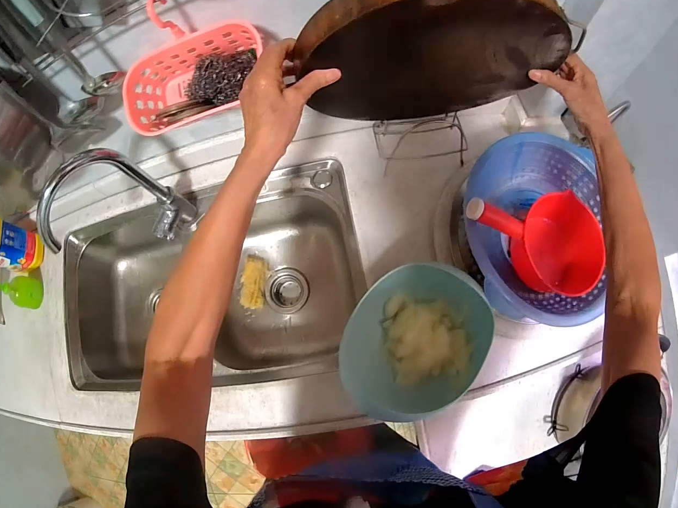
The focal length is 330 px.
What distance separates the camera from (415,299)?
540 mm

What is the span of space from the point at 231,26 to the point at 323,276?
0.581 metres

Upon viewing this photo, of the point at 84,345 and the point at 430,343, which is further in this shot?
the point at 84,345

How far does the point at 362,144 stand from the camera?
630mm

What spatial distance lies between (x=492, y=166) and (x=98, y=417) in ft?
3.262

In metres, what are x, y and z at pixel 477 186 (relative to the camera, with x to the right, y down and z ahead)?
(0.226, -0.112, 0.507)

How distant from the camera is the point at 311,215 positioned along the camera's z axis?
87.2 cm

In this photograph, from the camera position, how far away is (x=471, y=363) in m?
0.473

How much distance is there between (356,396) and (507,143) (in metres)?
0.480

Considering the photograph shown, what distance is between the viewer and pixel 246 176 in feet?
0.924

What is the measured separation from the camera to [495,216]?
44.2cm

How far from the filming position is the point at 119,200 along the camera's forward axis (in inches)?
26.17

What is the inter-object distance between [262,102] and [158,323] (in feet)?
0.709

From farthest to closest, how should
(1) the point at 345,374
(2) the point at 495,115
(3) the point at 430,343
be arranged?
1. (2) the point at 495,115
2. (3) the point at 430,343
3. (1) the point at 345,374

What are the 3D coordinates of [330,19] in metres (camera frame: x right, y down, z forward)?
(-0.010, -0.194, 0.225)

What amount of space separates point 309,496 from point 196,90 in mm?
473

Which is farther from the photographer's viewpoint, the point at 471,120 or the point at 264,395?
the point at 471,120

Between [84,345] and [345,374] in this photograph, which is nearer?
[345,374]

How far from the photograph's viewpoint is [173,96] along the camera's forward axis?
0.432m

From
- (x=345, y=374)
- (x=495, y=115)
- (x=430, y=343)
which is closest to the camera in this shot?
(x=345, y=374)

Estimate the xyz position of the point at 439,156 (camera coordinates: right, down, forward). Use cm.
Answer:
(19.1, -18.9, 60.4)

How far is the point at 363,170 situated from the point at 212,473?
1.513m

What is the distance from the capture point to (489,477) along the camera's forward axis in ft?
0.829
